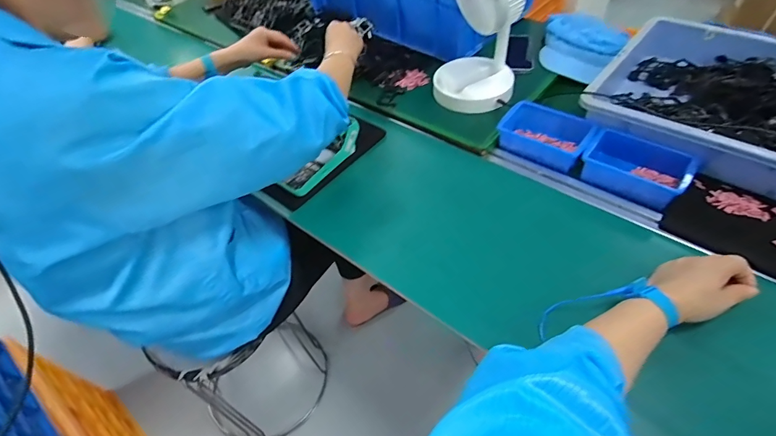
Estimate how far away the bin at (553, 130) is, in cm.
72.5
